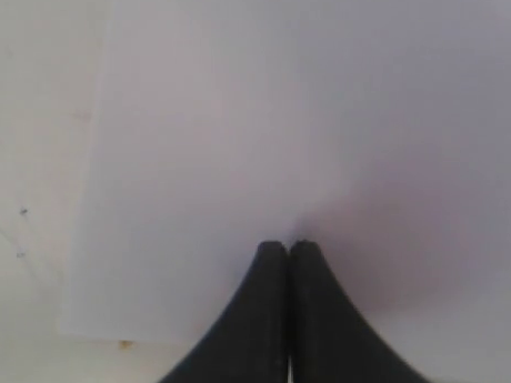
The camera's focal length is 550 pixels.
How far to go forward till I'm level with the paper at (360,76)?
Roughly 2.8 centimeters.
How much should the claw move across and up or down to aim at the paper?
The offset is 1.8 centimeters right and 3.9 centimeters up.
